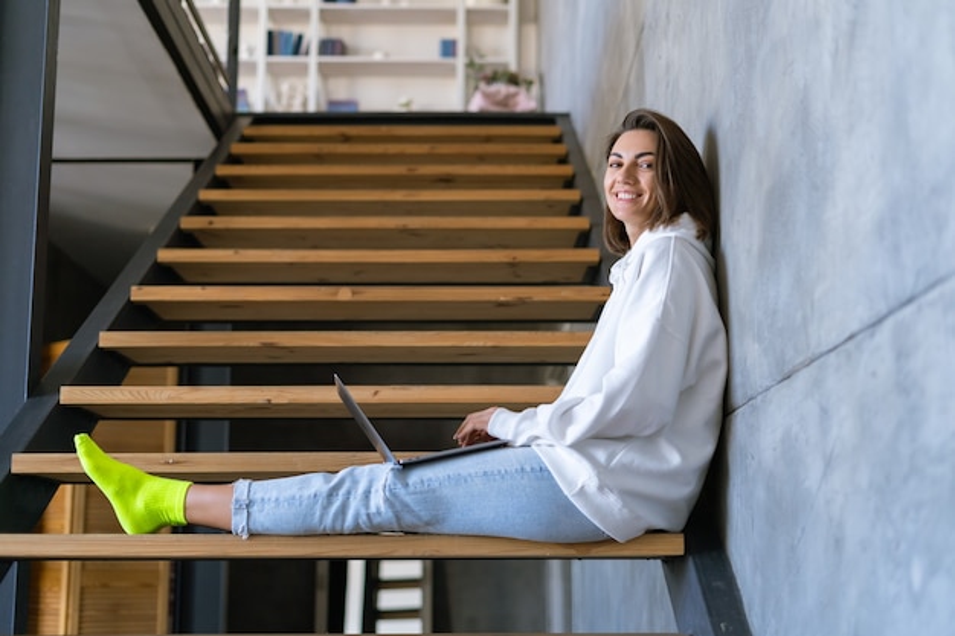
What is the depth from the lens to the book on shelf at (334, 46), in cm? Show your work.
Edges: (318, 47), (347, 47)
True span parallel to the image plane: about 18.4 cm
Span in pixels = 347 - 318 = 29 px
Focal length: about 1110 px
Distance from the camera = focal length * true span / span in pixels = 1110 * 18.4 / 29 = 704.3 cm
